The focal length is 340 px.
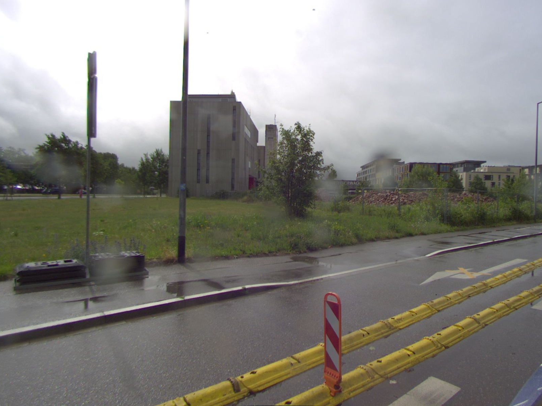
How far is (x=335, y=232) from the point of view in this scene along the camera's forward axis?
35.6 ft

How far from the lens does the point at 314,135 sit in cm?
1905

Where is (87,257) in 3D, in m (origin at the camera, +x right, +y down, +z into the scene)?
(-3.03, 0.87, 5.67)

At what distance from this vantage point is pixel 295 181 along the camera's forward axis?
19.6 m

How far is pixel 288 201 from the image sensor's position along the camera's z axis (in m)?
18.6

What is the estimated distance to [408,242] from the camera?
10.9 metres

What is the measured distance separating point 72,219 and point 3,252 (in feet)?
38.2

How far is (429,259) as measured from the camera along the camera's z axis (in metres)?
8.35

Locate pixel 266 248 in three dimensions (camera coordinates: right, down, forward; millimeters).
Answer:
(-105, 1111, 8642)

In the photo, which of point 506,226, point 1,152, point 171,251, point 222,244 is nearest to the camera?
point 171,251

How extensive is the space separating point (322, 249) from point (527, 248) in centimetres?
695

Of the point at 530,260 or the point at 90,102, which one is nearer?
the point at 90,102

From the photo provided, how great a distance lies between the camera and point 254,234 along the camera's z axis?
1068 centimetres

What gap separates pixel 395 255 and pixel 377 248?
1.05 metres

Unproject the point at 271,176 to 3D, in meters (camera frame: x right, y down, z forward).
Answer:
(0.07, -1.47, 18.96)

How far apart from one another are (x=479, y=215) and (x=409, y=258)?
12521mm

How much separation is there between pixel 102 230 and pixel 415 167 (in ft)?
235

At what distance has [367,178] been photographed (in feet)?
260

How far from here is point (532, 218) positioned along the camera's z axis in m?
23.9

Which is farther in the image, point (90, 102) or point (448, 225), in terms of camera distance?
point (448, 225)

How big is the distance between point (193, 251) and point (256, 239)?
276 cm

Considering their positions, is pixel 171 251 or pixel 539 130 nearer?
pixel 171 251

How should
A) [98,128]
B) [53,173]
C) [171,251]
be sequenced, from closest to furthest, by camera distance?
[98,128] → [171,251] → [53,173]
